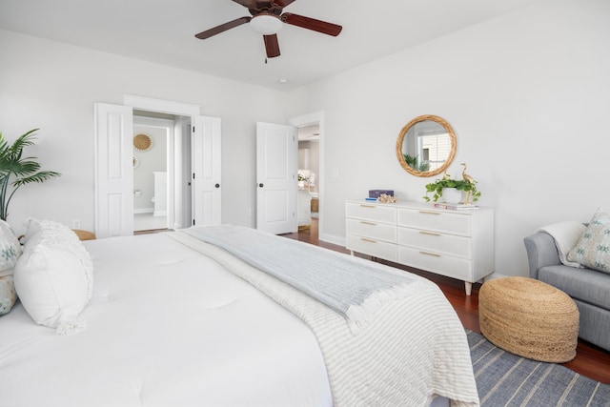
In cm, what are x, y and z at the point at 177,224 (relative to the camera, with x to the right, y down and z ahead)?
(-240, 40, 590)

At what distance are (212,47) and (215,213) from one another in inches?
94.1

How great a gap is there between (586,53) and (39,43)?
555cm

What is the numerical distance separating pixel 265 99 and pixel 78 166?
3011 millimetres

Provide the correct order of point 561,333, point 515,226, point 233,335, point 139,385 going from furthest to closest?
1. point 515,226
2. point 561,333
3. point 233,335
4. point 139,385

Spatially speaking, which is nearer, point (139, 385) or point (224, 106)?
point (139, 385)

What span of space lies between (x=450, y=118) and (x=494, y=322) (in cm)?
229

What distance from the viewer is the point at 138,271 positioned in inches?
56.9

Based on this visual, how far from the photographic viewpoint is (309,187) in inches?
405

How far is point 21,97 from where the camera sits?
3.57m

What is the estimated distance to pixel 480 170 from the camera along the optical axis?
10.6 feet

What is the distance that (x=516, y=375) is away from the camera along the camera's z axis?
1696 mm

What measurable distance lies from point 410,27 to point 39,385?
3.84 m

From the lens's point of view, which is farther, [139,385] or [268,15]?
[268,15]

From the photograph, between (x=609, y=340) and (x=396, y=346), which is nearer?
(x=396, y=346)

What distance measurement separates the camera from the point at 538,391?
1.57 meters

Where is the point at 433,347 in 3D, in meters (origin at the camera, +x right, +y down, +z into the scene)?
(0.48, 0.54, 1.17)

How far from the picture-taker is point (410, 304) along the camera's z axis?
116cm

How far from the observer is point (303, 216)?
6316mm

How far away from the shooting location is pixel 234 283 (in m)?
1.31

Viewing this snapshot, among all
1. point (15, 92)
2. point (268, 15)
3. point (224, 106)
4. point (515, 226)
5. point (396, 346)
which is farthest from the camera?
point (224, 106)

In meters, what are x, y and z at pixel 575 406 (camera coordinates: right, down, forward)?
(1.26, 0.95, 1.46)

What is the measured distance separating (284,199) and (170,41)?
2.93 meters
